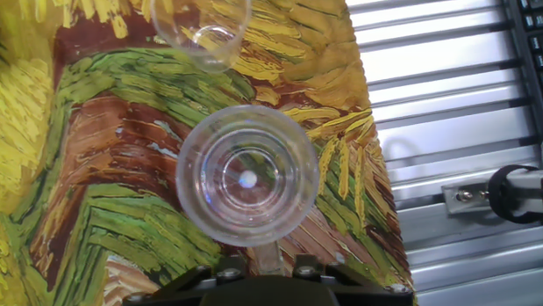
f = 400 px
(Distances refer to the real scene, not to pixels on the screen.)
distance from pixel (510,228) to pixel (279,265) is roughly 229 mm
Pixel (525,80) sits 397 mm from the camera.
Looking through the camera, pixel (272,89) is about 387 mm away.
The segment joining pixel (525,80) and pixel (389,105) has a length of 141 mm.
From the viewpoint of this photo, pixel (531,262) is 387 mm away.
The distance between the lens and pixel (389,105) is 392 mm.
